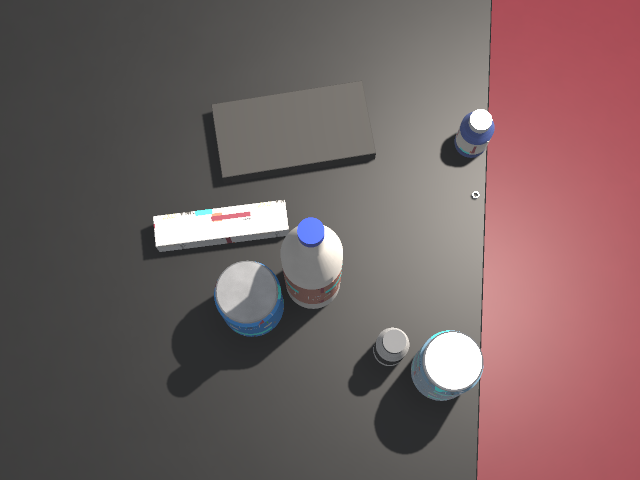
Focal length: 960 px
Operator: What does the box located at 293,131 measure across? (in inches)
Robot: Width-wise, the box located at 293,131 comes in at 4.6 inches.
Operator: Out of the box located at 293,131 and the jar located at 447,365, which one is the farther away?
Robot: As for the box located at 293,131 and the jar located at 447,365, the farther away is the box.
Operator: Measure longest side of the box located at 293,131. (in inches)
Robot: A ruler laid along the box located at 293,131 would read about 8.6 inches.
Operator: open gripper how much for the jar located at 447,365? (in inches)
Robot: To grasp the jar located at 447,365, the gripper must open about 3.0 inches.
